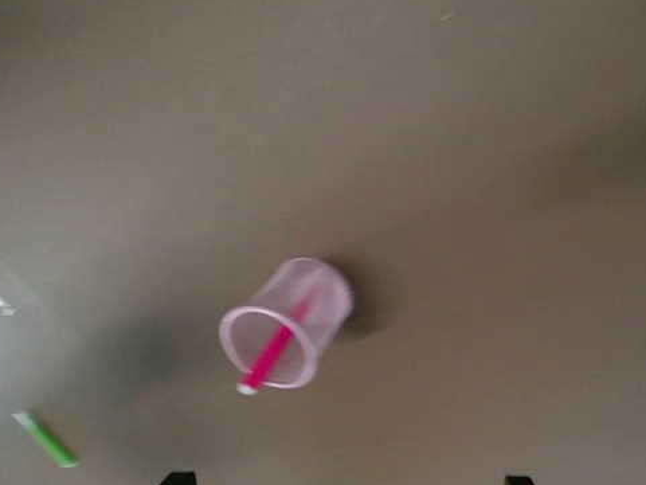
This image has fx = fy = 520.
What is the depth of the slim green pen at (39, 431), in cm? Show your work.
True size: about 14.1 cm
Opposite edges: (20, 411), (73, 467)
Size in pixels = sqrt((73 - 20)^2 + (467 - 411)^2) = 77 px
Distance from the camera = focal length * true size / size in pixels = 520 * 14.1 / 77 = 95.2 cm
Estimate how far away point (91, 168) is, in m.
0.544
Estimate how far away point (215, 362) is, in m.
0.654
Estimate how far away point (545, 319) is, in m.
0.466
